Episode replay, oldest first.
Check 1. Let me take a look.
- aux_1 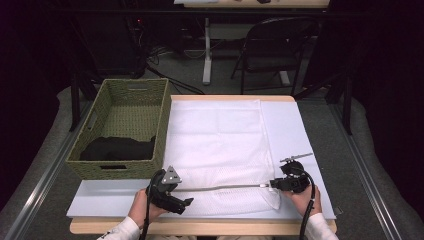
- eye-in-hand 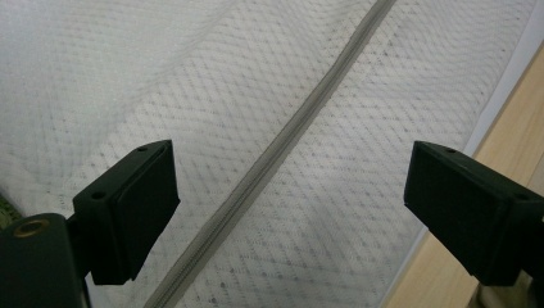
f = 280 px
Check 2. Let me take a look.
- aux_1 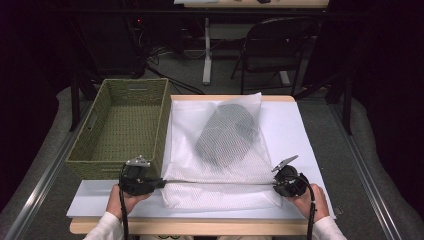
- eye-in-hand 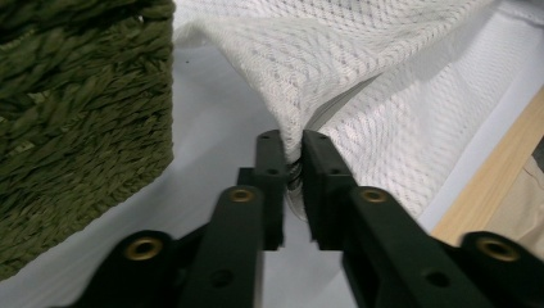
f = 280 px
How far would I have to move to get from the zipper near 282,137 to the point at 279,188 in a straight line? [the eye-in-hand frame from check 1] ~1.2 inches
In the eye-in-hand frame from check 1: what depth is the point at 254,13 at ~7.3 inches
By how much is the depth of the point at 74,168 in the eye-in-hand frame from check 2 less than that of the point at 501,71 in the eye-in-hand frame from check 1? 3.8 inches
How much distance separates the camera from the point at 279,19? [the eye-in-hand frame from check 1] ~7.3 inches
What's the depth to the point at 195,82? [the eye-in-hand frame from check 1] ~6.5 inches
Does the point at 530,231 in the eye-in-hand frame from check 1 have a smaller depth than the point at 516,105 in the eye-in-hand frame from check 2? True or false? true
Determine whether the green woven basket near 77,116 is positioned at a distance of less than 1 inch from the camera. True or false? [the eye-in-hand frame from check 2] false
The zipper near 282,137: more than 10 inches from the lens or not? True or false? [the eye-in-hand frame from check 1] false
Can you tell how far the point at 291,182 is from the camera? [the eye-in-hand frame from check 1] ~5.8 inches
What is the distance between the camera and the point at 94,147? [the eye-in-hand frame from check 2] ~3.0 inches
